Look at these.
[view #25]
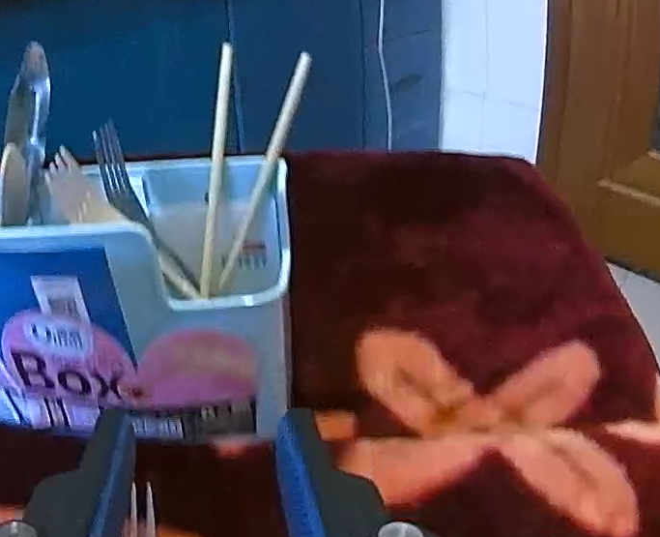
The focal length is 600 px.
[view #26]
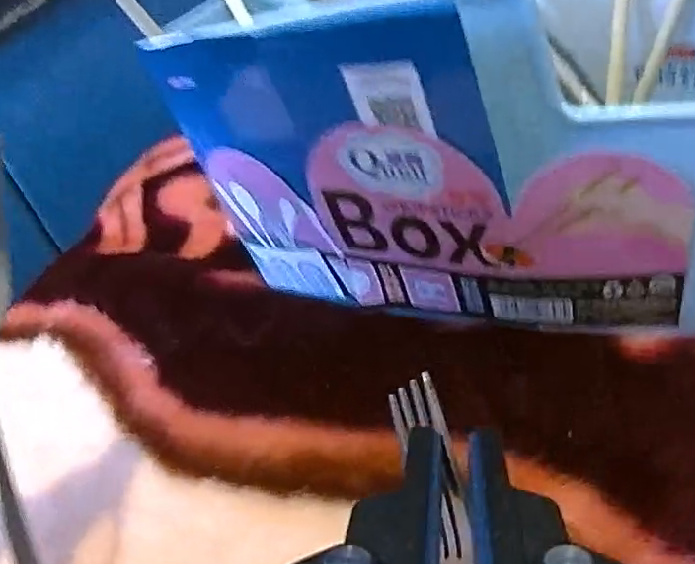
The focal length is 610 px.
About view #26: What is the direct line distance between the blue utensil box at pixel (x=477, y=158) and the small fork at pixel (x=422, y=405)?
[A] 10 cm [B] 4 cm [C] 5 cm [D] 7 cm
[D]

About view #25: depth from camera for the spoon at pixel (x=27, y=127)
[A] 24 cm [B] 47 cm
[A]

